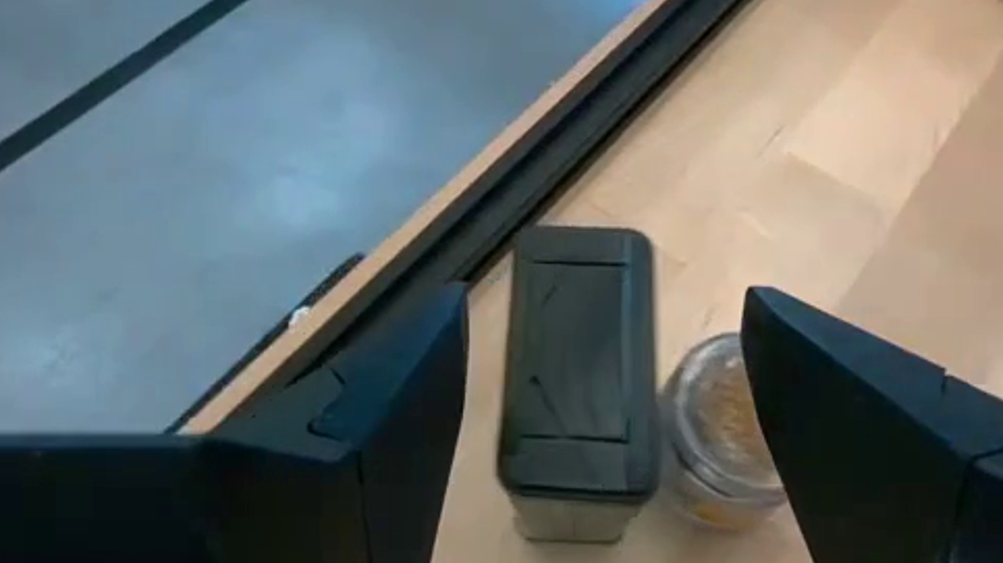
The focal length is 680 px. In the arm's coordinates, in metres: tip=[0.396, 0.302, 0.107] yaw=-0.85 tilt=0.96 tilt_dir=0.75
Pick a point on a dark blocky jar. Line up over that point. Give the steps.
Dark blocky jar: pixel (578, 364)
Spot straight below the gripper: (585, 381)
Offset right in the image ≈ -0.002 m
Offset up in the image ≈ 0.003 m
Image right, in the arm's axes = (cos(yaw), sin(yaw)) = (cos(-0.85), sin(-0.85)) = (0.660, -0.751)
Image up, in the arm's axes = (-sin(yaw), cos(yaw)) = (0.751, 0.660)
Move = offset right × image right + offset up × image up = -0.002 × (0.660, -0.751) + 0.003 × (0.751, 0.660) = (0.001, 0.003) m
New position = tip + move = (0.396, 0.302) + (0.001, 0.003) = (0.397, 0.305) m
Length of the move = √(0.001² + 0.003²) = 0.003 m
Lined up already (within 0.02 m)? 0.003 < 0.02, so yes
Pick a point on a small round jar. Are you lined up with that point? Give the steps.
Small round jar: pixel (719, 431)
Spot straight below the gripper: (585, 381)
Offset right in the image ≈ 0.031 m
Offset up in the image ≈ -0.001 m
Image right, in the arm's axes = (cos(yaw), sin(yaw)) = (cos(-0.85), sin(-0.85)) = (0.660, -0.751)
Image up, in the arm's axes = (-sin(yaw), cos(yaw)) = (0.751, 0.660)
Move = offset right × image right + offset up × image up = 0.031 × (0.660, -0.751) + (-0.001) × (0.751, 0.660) = (0.020, -0.024) m
New position = tip + move = (0.396, 0.302) + (0.020, -0.024) = (0.416, 0.278) m
Length of the move = √(0.020² + (-0.024)²) = 0.031 m
Lined up (within 0.02 m)? 0.031 ≥ 0.02, so no
